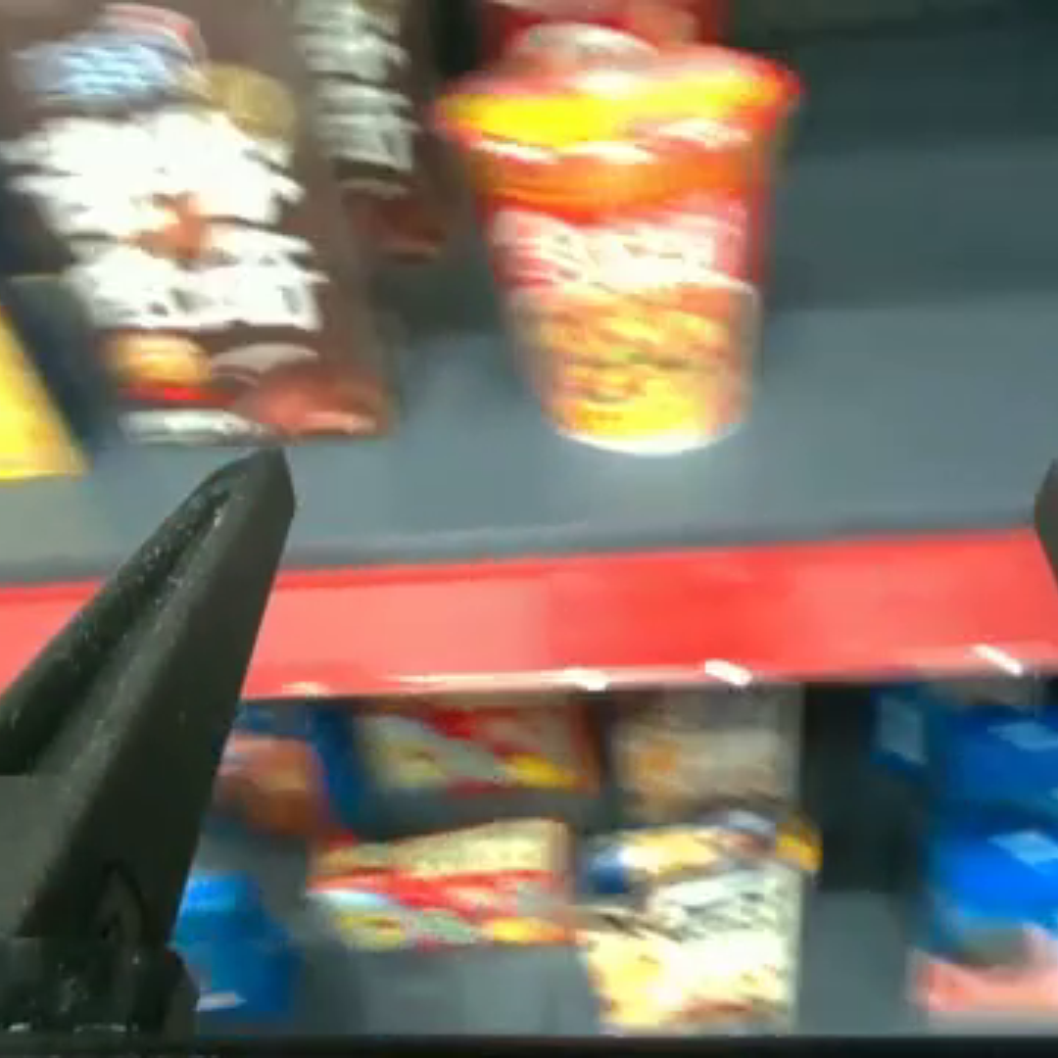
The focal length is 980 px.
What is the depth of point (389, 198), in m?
0.420
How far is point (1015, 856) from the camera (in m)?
0.495
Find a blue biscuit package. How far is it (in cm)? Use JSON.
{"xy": [230, 941], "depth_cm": 59.1}
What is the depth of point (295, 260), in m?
0.296
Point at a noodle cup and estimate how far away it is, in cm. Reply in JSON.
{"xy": [618, 151], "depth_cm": 24.5}
